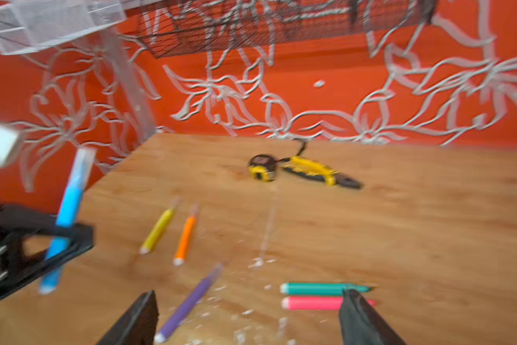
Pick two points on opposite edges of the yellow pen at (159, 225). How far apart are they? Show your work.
Actual span ≈ 14.4 cm
Opposite edges: (143, 254), (176, 197)
Span in the image = sqrt((176 - 143)^2 + (254 - 197)^2) = 66 px
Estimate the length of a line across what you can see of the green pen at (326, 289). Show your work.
Actual span ≈ 12.5 cm
Opposite edges: (279, 288), (370, 290)
Span in the image = sqrt((370 - 279)^2 + (290 - 288)^2) = 91 px
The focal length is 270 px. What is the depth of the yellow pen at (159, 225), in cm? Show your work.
Depth = focal length * actual span / span in the image = 270 * 14.4 / 66 = 58.9 cm
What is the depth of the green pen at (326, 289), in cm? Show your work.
Depth = focal length * actual span / span in the image = 270 * 12.5 / 91 = 37.1 cm
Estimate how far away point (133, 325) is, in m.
0.075
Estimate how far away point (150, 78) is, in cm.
87.7
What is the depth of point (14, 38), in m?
0.543
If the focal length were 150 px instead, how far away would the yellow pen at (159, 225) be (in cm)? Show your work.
Depth = focal length * actual span / span in the image = 150 * 14.4 / 66 = 32.7 cm
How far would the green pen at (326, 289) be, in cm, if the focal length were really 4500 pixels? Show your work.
Depth = focal length * actual span / span in the image = 4500 * 12.5 / 91 = 618.1 cm
